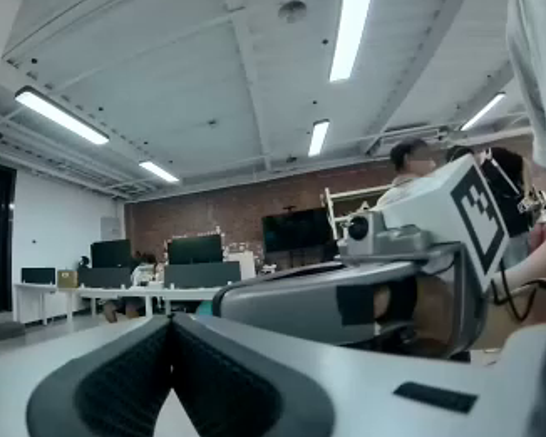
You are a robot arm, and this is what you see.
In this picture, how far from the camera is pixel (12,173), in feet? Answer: 8.0 feet
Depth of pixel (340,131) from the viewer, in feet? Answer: 14.7 feet
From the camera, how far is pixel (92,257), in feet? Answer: 8.5 feet
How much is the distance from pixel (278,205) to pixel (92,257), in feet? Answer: 11.6 feet
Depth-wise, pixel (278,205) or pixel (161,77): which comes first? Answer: Pixel (161,77)
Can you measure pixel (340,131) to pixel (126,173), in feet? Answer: 13.1 feet
